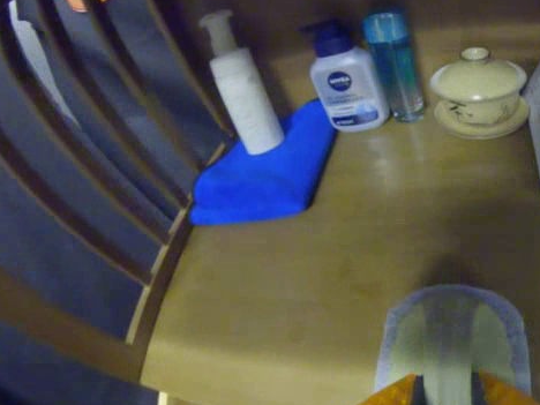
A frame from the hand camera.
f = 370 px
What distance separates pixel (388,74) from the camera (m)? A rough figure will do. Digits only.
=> 0.32
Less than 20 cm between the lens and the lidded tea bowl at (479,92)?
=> nope
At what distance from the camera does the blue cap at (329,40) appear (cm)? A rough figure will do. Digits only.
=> 30
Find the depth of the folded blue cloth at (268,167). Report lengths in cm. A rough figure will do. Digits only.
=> 37
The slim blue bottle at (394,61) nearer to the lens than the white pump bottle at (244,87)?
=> yep
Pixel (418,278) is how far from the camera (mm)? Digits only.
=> 231
